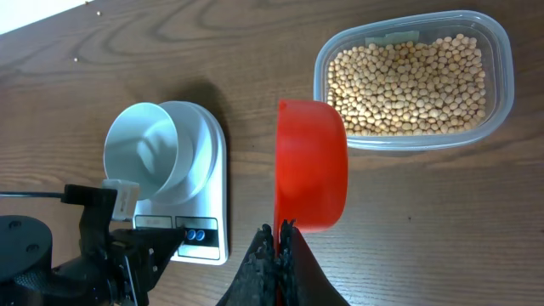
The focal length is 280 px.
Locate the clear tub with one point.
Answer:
(507, 85)

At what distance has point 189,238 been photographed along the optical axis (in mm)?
371

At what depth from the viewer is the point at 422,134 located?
0.253 m

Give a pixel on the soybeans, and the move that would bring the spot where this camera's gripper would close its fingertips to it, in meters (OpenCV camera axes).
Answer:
[408, 77], offset (0.133, -0.105, 0.166)

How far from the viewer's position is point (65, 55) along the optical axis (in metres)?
0.543

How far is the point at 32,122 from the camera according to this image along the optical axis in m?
0.557

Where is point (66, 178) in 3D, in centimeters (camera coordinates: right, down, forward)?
(-37.1, 5.0, 50.1)

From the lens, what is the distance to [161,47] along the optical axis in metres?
0.451

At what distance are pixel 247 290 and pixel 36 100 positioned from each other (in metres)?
0.700

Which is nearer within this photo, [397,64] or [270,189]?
[397,64]

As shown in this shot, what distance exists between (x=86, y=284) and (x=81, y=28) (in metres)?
0.500

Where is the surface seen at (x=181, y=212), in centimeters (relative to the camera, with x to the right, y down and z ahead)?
(-12.0, 8.4, 37.5)

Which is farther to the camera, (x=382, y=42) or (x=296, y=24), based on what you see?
(x=296, y=24)

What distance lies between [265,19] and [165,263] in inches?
13.63

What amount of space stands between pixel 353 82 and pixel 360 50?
33 millimetres

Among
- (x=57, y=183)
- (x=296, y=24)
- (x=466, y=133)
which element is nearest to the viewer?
(x=466, y=133)

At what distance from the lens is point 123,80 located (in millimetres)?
474

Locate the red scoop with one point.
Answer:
(314, 166)

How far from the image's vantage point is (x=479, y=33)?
0.235 metres

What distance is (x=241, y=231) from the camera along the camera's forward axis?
36.4 centimetres
